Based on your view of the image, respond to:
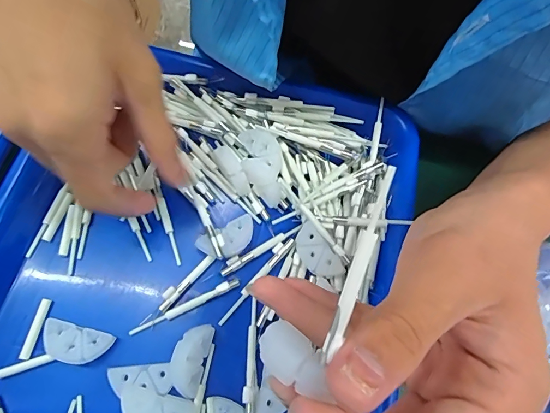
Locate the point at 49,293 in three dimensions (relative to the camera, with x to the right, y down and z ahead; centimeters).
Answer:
(-13.6, 5.3, 23.4)

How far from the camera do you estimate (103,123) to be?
176 millimetres

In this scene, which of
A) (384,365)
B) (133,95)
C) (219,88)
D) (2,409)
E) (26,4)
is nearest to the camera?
(384,365)

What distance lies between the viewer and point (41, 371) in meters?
0.22

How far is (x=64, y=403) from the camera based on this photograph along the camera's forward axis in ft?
0.70

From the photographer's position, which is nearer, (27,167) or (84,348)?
(84,348)

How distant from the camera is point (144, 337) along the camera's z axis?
0.23 metres

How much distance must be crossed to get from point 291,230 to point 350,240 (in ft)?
0.13

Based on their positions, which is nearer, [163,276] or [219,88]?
[163,276]

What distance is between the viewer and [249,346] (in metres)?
0.23

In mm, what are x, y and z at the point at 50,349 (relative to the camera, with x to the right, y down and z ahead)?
(-125, 79, 216)

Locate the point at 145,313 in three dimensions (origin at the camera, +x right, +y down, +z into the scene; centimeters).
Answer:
(-7.9, 6.5, 23.5)

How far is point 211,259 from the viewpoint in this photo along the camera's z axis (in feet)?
0.81

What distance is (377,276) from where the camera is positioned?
0.786 feet

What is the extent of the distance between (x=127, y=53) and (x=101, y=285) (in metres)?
0.14

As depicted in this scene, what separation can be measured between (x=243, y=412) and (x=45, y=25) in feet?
0.69

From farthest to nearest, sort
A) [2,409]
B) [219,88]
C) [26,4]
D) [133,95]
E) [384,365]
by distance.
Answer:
[219,88] > [2,409] > [133,95] > [26,4] > [384,365]

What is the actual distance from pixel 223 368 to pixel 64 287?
0.359 ft

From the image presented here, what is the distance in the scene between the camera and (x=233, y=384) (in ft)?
0.72

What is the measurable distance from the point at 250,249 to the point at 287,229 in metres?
0.03

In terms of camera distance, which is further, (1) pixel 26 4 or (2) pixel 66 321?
(2) pixel 66 321

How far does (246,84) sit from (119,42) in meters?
0.12

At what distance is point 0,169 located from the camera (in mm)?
234
